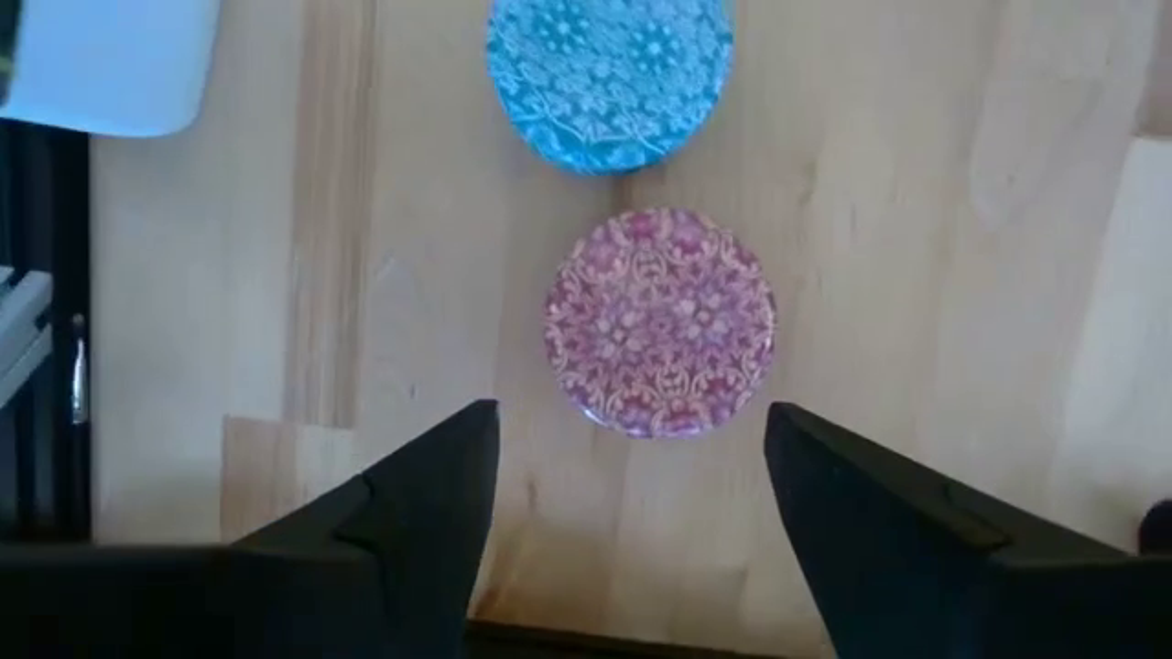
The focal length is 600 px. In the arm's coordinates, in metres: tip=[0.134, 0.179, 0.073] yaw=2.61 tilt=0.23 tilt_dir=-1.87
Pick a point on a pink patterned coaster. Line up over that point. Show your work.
Pink patterned coaster: at (661, 321)
Spot straight below the gripper: (635, 377)
Offset right in the picture ≈ 0.007 m
Offset up in the picture ≈ 0.014 m
Picture right, in the arm's axes = (cos(yaw), sin(yaw)) = (cos(2.61), sin(2.61)) = (-0.862, 0.507)
Picture up, in the arm's axes = (-sin(yaw), cos(yaw)) = (-0.507, -0.862)
Move = offset right * picture right + offset up * picture up = 0.007 * (-0.862, 0.507) + 0.014 * (-0.507, -0.862) = (-0.013, -0.009) m
New position = tip + move = (0.134, 0.179) + (-0.013, -0.009) = (0.121, 0.170) m
Length of the move = sqrt((-0.013)^2 + (-0.009)^2) = 0.016 m
Lined up before moving (within 0.02 m)? 0.016 < 0.02, so yes
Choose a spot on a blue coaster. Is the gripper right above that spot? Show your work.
Blue coaster: at (608, 74)
Spot straight below the gripper: (635, 377)
Offset right in the picture ≈ -0.008 m
Offset up in the picture ≈ 0.074 m
Picture right, in the arm's axes = (cos(yaw), sin(yaw)) = (cos(2.61), sin(2.61)) = (-0.862, 0.507)
Picture up, in the arm's axes = (-sin(yaw), cos(yaw)) = (-0.507, -0.862)
Move = offset right * picture right + offset up * picture up = -0.008 * (-0.862, 0.507) + 0.074 * (-0.507, -0.862) = (-0.031, -0.068) m
New position = tip + move = (0.134, 0.179) + (-0.031, -0.068) = (0.103, 0.111) m
Length of the move = sqrt((-0.031)^2 + (-0.068)^2) = 0.075 m
Lined up (within 0.02 m)? 0.075 >= 0.02, so no
